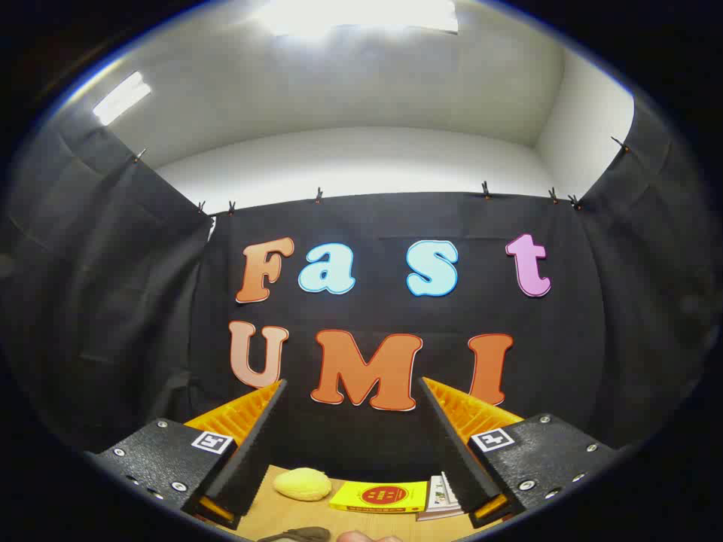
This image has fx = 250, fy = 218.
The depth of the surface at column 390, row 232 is 993 mm.
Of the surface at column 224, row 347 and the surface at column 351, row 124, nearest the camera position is the surface at column 224, row 347.
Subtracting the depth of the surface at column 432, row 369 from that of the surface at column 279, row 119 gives 1196 mm.
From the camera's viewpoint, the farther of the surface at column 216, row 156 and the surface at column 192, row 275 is the surface at column 216, row 156.
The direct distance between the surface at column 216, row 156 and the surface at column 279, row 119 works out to 912 mm.
